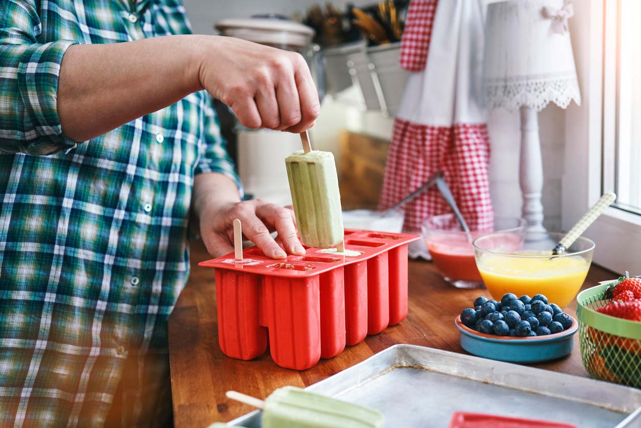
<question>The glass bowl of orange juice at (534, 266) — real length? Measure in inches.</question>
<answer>5.0</answer>
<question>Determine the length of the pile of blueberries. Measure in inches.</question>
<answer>4.3</answer>
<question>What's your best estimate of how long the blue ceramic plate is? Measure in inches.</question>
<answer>4.3</answer>
